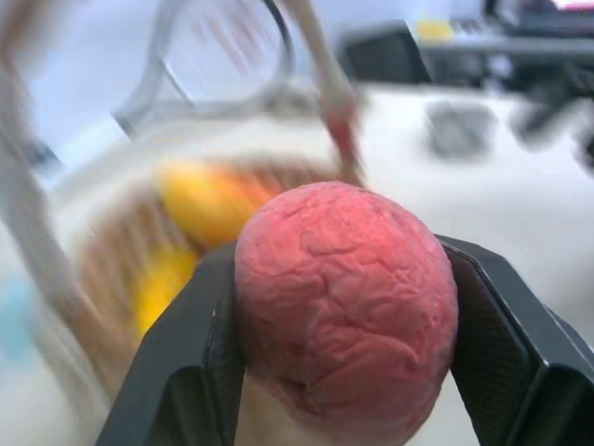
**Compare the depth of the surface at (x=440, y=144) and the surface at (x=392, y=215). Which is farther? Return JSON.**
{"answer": "surface at (x=440, y=144)"}

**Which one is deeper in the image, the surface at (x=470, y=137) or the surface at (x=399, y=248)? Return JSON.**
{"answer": "surface at (x=470, y=137)"}

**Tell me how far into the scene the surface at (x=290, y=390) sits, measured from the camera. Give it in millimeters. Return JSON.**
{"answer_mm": 72}

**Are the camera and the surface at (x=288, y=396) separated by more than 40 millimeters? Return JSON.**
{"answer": true}

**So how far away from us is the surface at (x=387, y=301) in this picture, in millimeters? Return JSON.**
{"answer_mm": 65}

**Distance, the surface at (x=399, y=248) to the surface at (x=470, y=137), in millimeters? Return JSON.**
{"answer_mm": 550}

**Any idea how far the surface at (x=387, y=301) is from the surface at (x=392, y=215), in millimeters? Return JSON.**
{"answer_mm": 20}

